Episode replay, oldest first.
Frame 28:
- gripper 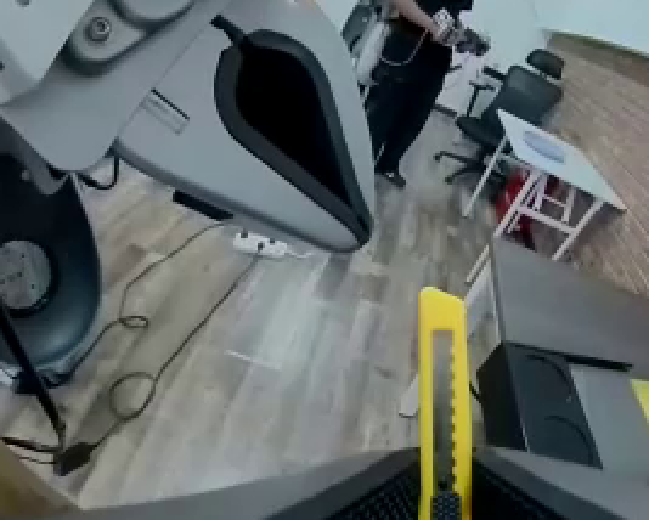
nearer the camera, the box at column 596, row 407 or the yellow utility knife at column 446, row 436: the yellow utility knife
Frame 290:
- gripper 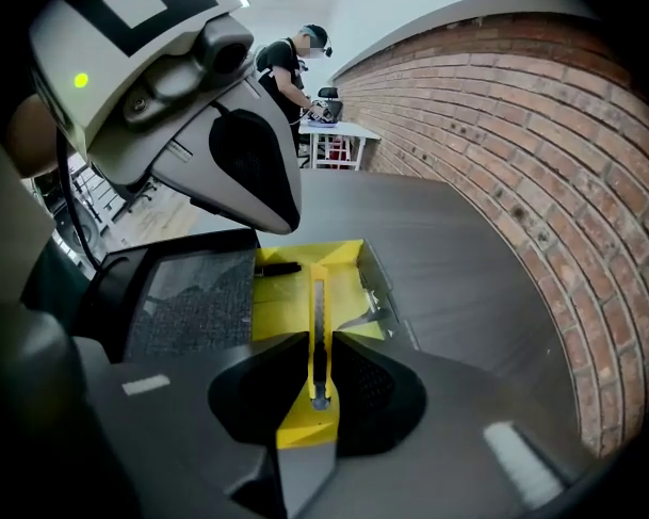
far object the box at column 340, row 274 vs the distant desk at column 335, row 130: the distant desk
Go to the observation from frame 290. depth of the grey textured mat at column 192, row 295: 12.7 cm
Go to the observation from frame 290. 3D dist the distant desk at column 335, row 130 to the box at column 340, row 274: 119.1 cm
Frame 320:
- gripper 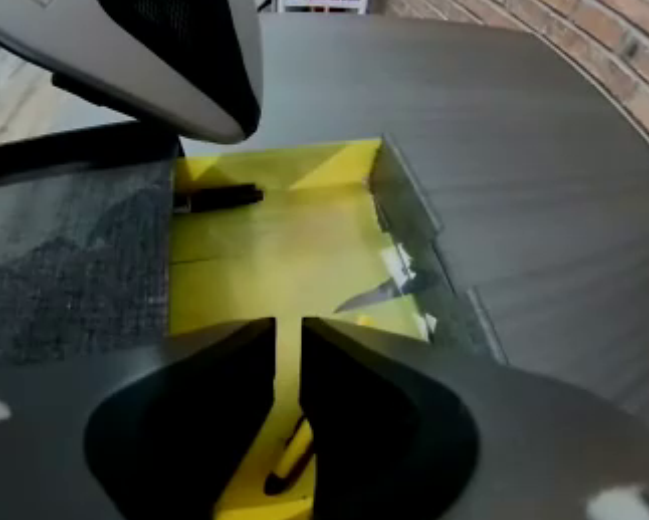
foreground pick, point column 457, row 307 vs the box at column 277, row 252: point column 457, row 307
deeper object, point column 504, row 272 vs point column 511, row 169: point column 511, row 169
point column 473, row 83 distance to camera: 32.0 cm
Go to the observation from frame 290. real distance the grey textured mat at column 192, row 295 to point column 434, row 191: 61.6 cm
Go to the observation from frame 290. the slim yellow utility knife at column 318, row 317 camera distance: 11.8 cm
